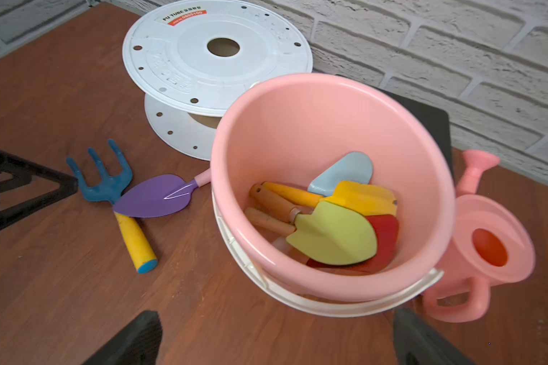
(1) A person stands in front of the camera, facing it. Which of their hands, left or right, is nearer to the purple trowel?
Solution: right
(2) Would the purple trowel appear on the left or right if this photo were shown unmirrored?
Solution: left
